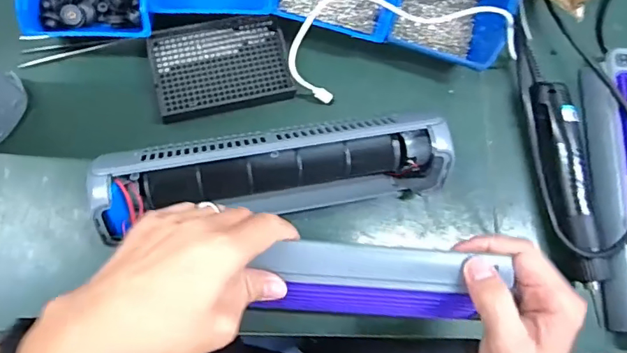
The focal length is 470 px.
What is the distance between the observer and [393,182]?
477mm

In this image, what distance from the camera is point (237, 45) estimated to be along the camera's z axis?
0.477 metres

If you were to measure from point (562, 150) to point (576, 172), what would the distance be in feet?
0.081

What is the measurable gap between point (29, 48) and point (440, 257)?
445 mm

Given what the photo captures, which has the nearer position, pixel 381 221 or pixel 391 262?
pixel 391 262

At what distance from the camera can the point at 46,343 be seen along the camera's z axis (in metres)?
0.252

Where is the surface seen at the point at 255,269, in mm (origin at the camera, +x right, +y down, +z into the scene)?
(-40, 63, 319)

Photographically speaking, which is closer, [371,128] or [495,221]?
[371,128]

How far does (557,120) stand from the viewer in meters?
0.497

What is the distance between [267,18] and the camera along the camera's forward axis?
19.12 inches

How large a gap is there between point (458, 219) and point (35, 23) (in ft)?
1.490

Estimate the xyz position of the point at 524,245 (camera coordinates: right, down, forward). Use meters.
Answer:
(0.146, 0.048, 0.349)

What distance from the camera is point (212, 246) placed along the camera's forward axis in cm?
27.0

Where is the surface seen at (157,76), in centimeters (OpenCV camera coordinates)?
(-15.4, -9.9, 45.4)

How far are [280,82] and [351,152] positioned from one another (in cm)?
11.1

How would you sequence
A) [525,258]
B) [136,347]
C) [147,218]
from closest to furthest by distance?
[136,347]
[147,218]
[525,258]

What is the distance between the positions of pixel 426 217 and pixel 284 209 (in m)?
0.146

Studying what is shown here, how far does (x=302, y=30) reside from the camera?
17.43 inches

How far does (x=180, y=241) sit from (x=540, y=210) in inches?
15.31

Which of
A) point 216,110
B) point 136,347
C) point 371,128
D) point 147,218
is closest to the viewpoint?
point 136,347

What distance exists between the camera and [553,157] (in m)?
0.500

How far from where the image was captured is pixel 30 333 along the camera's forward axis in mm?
263

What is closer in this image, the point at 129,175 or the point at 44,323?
the point at 44,323
